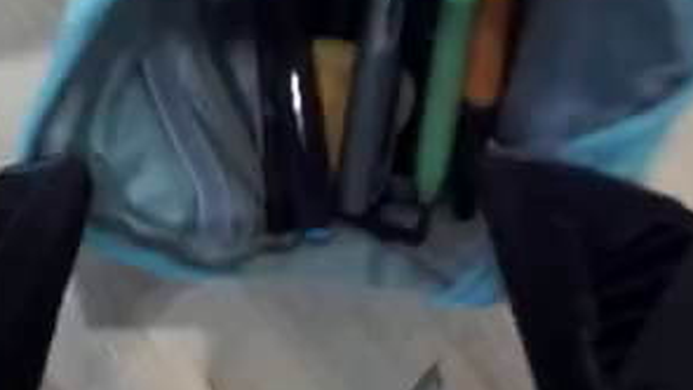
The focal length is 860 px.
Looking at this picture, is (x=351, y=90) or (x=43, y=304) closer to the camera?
(x=43, y=304)

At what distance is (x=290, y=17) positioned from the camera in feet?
0.749

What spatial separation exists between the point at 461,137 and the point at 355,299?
6.9 centimetres

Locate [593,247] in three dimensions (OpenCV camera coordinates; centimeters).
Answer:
(4.8, 1.0, 17.4)

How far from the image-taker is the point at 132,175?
23.1 cm

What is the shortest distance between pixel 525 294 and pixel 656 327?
0.086 ft

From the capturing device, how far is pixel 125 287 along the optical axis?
28.3 cm

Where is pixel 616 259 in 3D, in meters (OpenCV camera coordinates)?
(0.052, 0.012, 0.173)

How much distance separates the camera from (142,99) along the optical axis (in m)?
0.232

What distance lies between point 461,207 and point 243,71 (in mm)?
74

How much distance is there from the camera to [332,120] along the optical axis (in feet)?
0.782

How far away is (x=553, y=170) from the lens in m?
0.186

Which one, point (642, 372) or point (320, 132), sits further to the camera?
point (320, 132)

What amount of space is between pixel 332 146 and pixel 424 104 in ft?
0.093

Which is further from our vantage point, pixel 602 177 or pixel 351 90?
pixel 351 90

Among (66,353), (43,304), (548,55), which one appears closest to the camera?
(43,304)

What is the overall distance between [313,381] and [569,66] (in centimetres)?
13.3

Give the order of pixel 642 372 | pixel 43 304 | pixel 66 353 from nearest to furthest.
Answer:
pixel 642 372, pixel 43 304, pixel 66 353

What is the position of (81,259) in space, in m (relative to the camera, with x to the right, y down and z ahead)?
(-0.087, 0.021, 0.280)

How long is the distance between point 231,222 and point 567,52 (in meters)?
0.102

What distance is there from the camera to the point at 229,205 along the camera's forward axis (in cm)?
24.3

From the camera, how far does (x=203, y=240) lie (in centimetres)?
23.9

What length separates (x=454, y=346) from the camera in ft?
0.943
